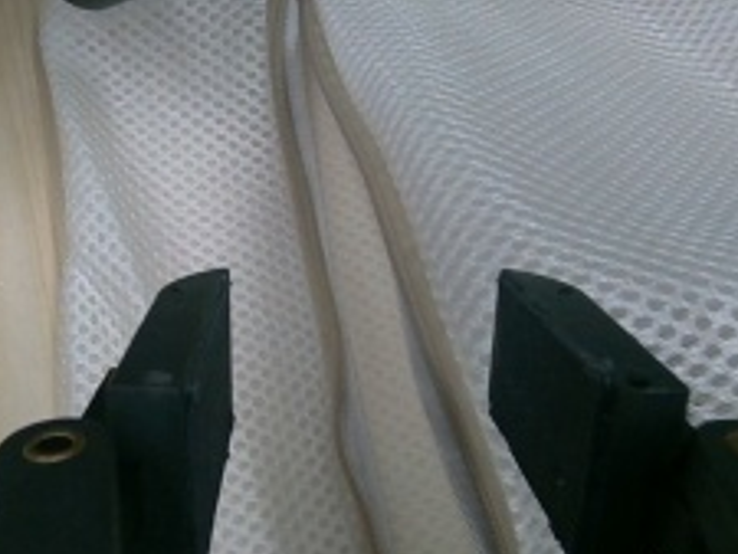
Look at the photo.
(1) What's the distance between the spot at pixel (195,67) and the spot at pixel (500,37) (centimetres)? Leave out the unit.
Solution: 9.7
(2) how far between the spot at pixel (369,201) and the spot at pixel (136,162)
(in centimetres) Leave out the unit.
Solution: 6.7
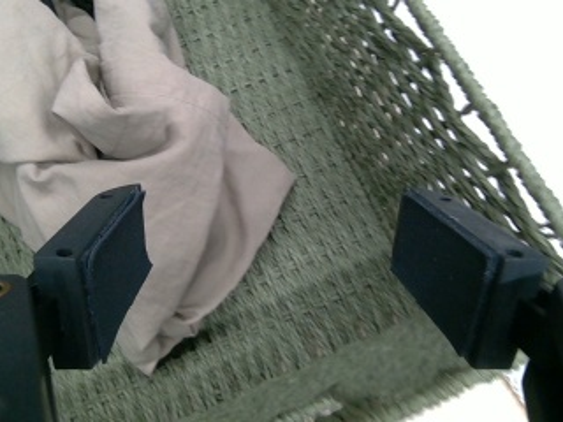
(3) What's the distance between the spot at pixel (122,345) and the spot at pixel (333,247) (centimetres)? Leave out the unit.
Solution: 13.5
(4) how far between the spot at pixel (416,122) and the spot at pixel (185,394)
(in centimetres) Leave out the unit.
Solution: 19.1
